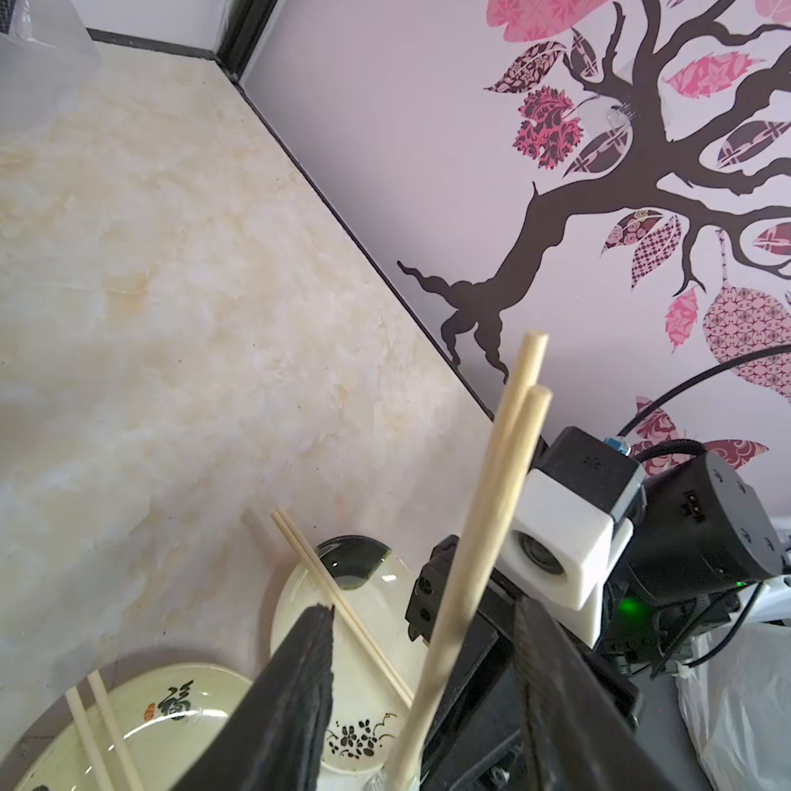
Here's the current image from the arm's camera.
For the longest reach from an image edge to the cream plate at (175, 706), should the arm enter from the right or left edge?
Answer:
right
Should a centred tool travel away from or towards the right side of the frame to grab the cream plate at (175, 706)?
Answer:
away from
